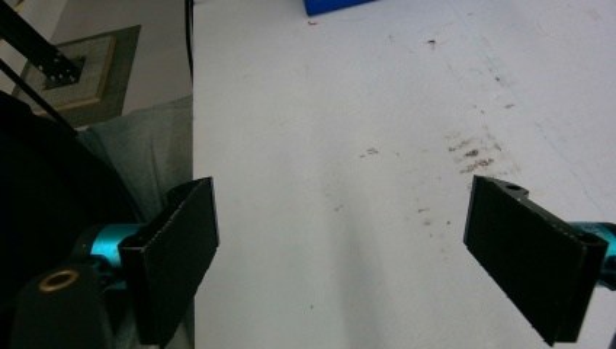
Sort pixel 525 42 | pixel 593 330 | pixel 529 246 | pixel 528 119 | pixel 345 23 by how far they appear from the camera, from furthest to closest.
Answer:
pixel 345 23 > pixel 525 42 > pixel 528 119 > pixel 593 330 > pixel 529 246

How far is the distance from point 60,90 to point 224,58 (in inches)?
56.88

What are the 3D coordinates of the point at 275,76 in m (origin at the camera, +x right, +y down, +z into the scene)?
(-0.035, -0.104, 0.337)

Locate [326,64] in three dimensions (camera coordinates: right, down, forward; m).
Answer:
(0.019, -0.115, 0.332)

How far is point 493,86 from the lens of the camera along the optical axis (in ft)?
0.933

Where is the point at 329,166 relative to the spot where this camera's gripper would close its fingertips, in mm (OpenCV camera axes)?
(10, -13, 162)

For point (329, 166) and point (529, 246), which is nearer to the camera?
point (529, 246)

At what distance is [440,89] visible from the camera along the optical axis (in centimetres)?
29.2

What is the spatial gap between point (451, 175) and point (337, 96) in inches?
5.03

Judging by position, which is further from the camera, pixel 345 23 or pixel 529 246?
pixel 345 23

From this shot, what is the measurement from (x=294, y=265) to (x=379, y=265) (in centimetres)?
6.4

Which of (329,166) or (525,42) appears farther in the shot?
(525,42)

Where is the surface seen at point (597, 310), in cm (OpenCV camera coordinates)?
(17.9, 8.5, 19.5)

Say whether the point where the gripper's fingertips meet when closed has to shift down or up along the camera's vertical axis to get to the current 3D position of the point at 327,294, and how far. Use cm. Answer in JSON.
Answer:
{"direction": "down", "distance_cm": 8.0}

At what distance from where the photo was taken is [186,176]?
44.2 cm

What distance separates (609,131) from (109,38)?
1850 millimetres

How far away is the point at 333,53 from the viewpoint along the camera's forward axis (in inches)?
13.30

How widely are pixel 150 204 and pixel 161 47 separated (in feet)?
4.240

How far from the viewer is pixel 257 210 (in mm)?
266

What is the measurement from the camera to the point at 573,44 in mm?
292

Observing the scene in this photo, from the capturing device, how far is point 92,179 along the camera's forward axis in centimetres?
36.2

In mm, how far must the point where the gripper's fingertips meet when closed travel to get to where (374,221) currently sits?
142

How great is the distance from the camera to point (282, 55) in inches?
13.74

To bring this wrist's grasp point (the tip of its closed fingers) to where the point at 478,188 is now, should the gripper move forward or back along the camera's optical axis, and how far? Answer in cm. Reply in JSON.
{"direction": "back", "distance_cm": 1.7}

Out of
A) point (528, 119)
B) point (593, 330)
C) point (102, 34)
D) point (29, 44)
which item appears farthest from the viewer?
point (102, 34)

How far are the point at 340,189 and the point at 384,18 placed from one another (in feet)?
0.704

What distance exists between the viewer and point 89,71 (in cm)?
141.3
